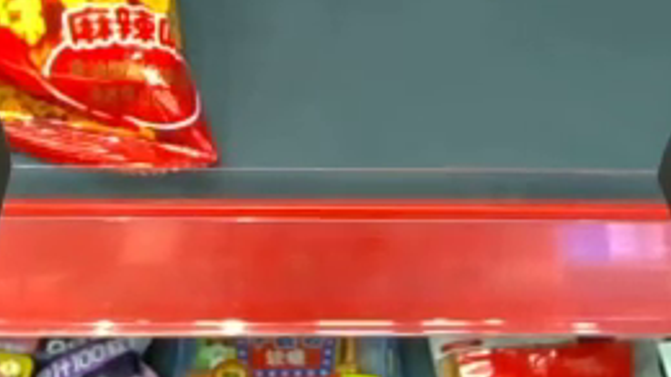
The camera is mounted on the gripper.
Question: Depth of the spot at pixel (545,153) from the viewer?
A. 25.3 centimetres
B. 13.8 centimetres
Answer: A

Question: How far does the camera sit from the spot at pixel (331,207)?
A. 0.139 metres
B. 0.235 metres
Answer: B

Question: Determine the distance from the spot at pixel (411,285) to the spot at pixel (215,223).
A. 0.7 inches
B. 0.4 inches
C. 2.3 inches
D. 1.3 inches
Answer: C

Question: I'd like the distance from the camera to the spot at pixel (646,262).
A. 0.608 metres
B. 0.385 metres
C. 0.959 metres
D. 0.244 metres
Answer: D

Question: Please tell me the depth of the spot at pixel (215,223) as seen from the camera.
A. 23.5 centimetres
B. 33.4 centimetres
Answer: A

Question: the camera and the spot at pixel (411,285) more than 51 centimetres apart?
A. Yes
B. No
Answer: B

